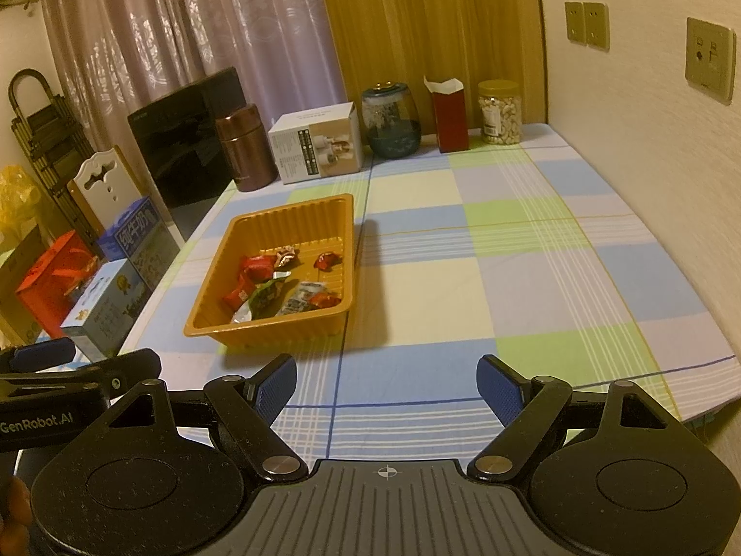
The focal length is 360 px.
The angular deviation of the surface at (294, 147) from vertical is 2°.
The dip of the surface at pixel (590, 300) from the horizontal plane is 0°.
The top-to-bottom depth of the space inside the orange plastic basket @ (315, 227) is 6.4 cm.
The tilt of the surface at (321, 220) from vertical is 14°.
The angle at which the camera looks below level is 40°.
